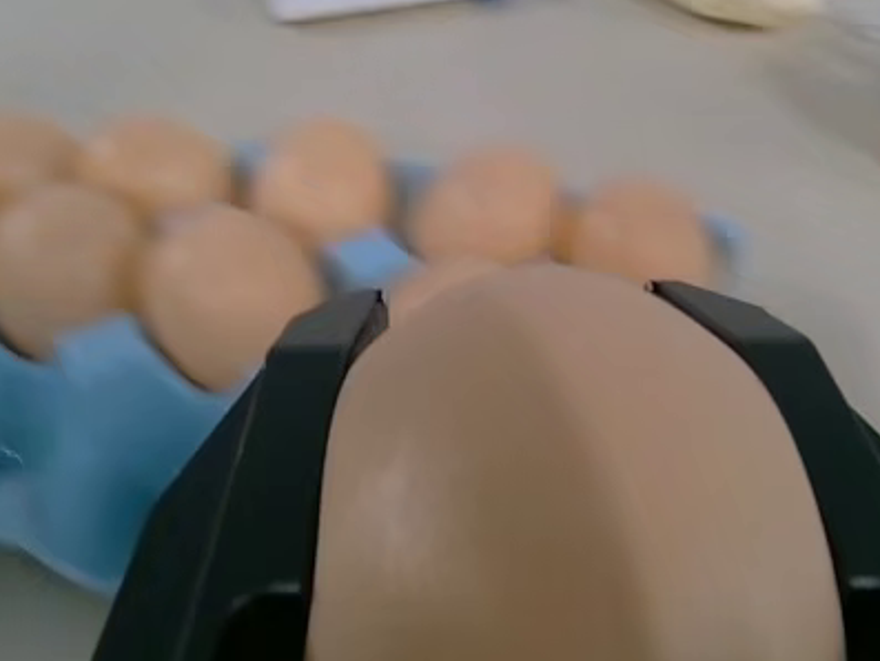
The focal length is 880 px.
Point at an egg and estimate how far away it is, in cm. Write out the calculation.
Pixel: (224, 278)
Endpoints: (162, 347), (281, 228)
Span in the image = √((281 − 162)² + (347 − 228)²) = 168 px
Physical span ≈ 4.0 cm
Depth = focal length × physical span / span in the image = 880 × 4.0 / 168 = 21.0 cm
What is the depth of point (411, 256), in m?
0.233
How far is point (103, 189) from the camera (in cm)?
23.4
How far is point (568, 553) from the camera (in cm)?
5.9
